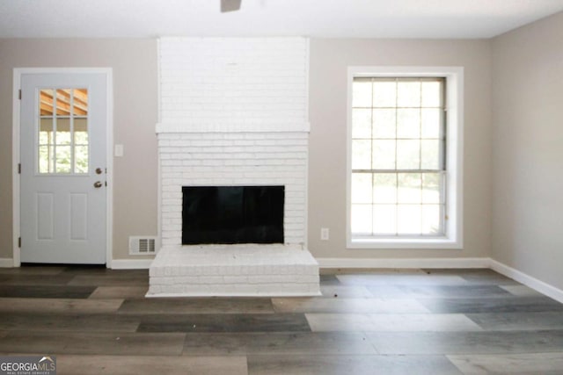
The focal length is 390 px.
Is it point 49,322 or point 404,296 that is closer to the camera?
point 49,322

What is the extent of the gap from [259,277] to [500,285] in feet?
7.18

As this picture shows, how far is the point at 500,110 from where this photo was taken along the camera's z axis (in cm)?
394

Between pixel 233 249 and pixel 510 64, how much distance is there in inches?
127

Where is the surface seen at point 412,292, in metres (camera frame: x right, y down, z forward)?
(1.12, 0.90, 3.33)

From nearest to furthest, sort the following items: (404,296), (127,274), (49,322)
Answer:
(49,322) < (404,296) < (127,274)

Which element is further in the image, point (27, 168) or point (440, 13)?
point (27, 168)

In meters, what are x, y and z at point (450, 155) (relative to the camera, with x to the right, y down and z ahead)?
(1.82, -0.35, 4.18)

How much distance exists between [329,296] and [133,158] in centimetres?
240

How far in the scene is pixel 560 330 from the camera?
2.58 m

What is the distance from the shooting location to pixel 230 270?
3291 mm

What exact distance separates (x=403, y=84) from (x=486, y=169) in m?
1.25

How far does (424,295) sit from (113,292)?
262 centimetres

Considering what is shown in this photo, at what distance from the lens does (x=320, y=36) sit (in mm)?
3943

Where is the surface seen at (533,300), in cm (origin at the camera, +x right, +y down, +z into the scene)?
(204, 92, 315)

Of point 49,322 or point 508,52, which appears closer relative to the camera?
point 49,322

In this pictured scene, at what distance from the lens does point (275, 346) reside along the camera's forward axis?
232cm

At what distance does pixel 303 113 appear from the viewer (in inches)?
157

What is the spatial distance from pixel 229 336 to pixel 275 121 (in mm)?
2233

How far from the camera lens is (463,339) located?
2.44 m

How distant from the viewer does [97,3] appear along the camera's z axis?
10.2ft

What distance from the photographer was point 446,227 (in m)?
4.28

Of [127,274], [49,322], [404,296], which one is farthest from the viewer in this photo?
[127,274]
